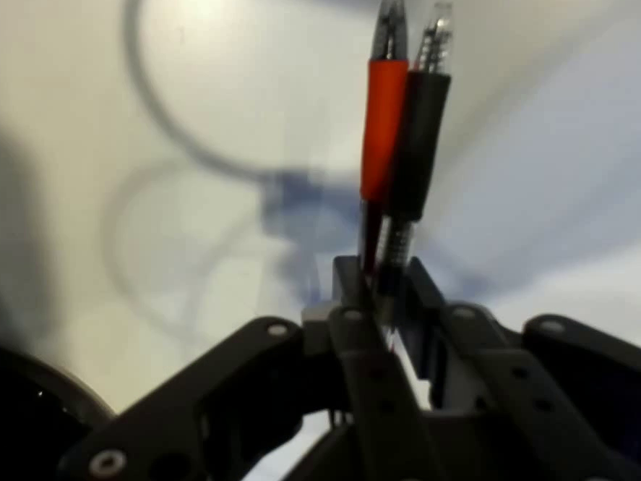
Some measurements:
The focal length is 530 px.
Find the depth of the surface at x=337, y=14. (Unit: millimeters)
around 182 mm
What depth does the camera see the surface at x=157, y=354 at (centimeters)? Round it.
around 25 cm
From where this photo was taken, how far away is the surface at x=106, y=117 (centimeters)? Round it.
around 19 cm
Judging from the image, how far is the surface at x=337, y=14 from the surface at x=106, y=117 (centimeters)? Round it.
around 9 cm
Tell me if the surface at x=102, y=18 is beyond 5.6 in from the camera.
yes
